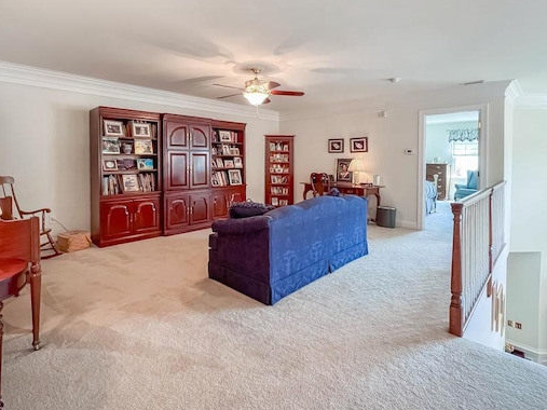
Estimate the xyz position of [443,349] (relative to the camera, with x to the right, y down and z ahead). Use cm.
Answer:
(116, 98, 232)

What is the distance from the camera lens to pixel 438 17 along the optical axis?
2.89 metres

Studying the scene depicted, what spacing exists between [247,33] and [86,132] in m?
3.29

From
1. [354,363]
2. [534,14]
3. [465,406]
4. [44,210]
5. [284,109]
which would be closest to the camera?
[465,406]

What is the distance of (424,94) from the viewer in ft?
19.5

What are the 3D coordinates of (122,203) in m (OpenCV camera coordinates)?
(-2.31, -0.03, 5.14)

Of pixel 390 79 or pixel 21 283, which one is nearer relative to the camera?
pixel 21 283

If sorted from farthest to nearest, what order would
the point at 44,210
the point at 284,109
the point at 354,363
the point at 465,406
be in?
1. the point at 284,109
2. the point at 44,210
3. the point at 354,363
4. the point at 465,406

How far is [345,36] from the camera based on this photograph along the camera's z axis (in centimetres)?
330

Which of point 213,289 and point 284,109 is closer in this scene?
point 213,289

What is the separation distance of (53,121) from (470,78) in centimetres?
613

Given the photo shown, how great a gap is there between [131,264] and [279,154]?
4773 millimetres

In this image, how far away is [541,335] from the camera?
6.52 metres

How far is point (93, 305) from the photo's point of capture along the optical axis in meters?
2.96

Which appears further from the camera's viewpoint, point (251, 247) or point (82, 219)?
point (82, 219)

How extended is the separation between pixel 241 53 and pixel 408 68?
2.28 metres

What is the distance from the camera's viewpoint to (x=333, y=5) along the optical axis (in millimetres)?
2676

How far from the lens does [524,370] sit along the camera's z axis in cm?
209

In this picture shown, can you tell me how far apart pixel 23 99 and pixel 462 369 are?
5.73m

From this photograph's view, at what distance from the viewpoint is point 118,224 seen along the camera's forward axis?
16.7 ft

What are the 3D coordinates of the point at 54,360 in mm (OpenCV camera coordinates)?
(-1397, 993, 2152)

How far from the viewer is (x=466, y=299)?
8.91ft

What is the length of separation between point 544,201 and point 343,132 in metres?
3.94
